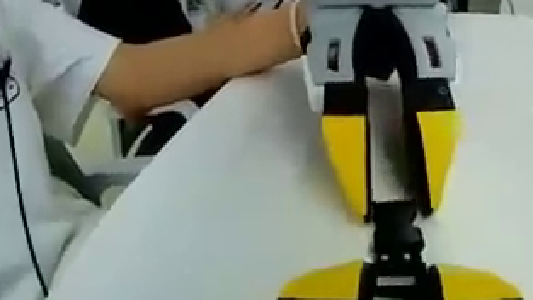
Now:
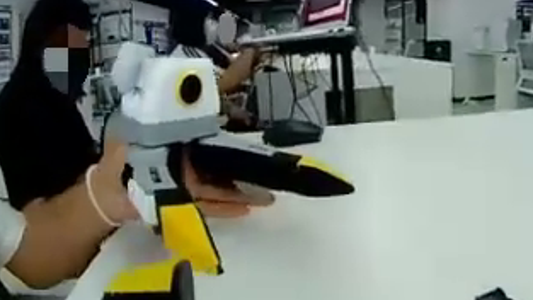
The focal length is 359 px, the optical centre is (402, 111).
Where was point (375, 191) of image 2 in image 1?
[510, 74]
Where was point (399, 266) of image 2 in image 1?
out of view
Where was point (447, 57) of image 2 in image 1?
out of view
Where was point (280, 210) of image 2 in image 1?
hidden
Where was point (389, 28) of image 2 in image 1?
out of view
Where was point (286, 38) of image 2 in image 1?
out of view
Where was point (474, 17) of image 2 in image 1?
out of view
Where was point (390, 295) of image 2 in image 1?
out of view
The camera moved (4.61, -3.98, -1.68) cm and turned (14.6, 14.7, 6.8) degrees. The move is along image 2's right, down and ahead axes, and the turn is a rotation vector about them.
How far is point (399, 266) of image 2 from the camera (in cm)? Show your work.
Match in image 1: out of view, so can't triangulate
Depth ≈ 24.4 cm
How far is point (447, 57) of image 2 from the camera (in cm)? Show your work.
Match in image 1: out of view, so can't triangulate
Depth ≈ 510.3 cm
